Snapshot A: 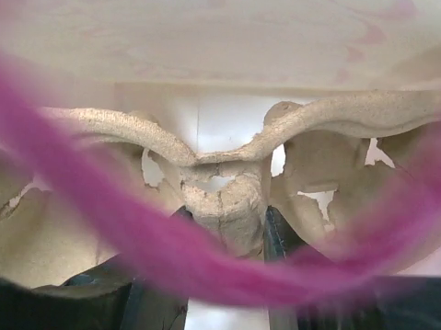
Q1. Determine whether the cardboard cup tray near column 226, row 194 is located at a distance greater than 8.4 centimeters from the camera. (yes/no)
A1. yes

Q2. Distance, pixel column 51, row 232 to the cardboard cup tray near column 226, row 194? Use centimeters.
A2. ~8.5 centimeters

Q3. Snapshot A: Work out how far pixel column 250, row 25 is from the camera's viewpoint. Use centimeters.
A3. ~26.3 centimeters

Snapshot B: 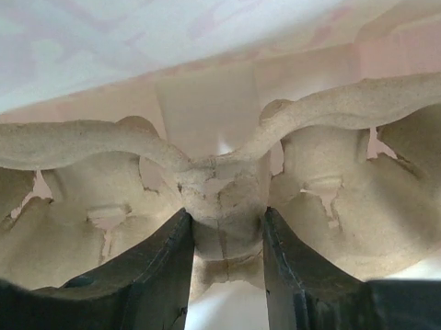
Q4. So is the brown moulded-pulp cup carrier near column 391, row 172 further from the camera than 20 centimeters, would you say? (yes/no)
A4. no

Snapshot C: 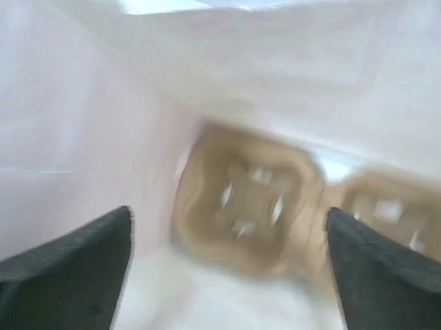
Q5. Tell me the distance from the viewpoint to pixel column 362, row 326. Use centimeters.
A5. ~10.3 centimeters

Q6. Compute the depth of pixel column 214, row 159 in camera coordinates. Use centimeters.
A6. ~35.4 centimeters

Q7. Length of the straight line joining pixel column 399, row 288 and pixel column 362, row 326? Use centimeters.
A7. ~3.2 centimeters

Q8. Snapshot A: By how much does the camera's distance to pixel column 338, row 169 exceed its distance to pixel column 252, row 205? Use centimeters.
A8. ~2.5 centimeters

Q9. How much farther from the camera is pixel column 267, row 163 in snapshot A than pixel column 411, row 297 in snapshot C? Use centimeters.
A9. 6.1 centimeters

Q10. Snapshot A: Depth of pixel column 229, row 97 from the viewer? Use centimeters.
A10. ~27.0 centimeters

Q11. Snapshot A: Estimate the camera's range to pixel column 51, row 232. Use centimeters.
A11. ~16.3 centimeters

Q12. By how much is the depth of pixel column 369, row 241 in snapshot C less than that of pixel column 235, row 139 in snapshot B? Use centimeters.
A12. 15.3 centimeters

